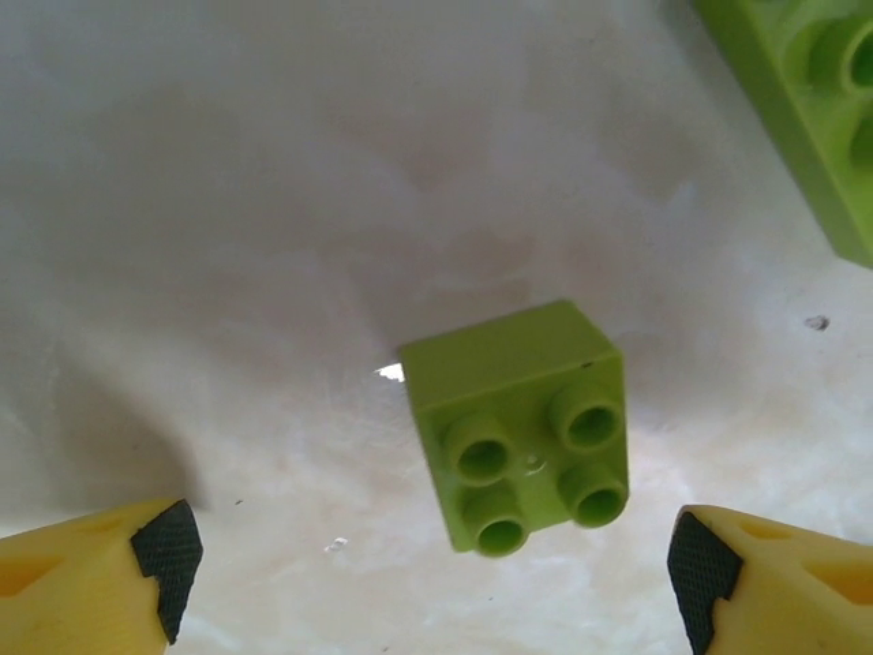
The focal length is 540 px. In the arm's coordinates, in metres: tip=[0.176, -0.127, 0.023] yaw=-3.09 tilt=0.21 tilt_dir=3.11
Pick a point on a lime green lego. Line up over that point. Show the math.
Lime green lego: at (516, 396)
Spot straight below the gripper: (417, 475)
Error right in the picture ≈ 0.012 m
Error up in the picture ≈ 0.029 m
Picture right, in the arm's axes = (cos(yaw), sin(yaw)) = (cos(-3.09), sin(-3.09)) = (-0.999, -0.052)
Picture up, in the arm's axes = (-sin(yaw), cos(yaw)) = (0.052, -0.999)
Move = error right · picture right + error up · picture up = 0.012 · (-0.999, -0.052) + 0.029 · (0.052, -0.999) = (-0.010, -0.030) m
Goal = tip + move = (0.176, -0.127) + (-0.010, -0.030) = (0.166, -0.157) m
Length of the move = √((-0.010)² + (-0.030)²) = 0.032 m
Lined up to begin with (within 0.02 m)? 0.032 ≥ 0.02, so no
